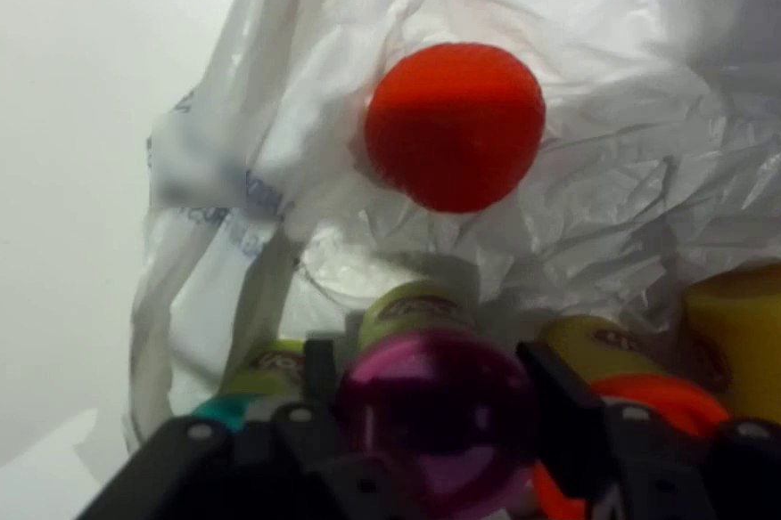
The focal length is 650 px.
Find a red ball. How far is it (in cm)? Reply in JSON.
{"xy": [454, 118], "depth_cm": 15.7}
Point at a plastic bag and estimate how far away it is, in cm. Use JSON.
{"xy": [684, 185], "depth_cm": 18.5}
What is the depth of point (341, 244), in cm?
20.9
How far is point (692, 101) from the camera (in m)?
0.177
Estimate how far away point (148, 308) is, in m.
0.167
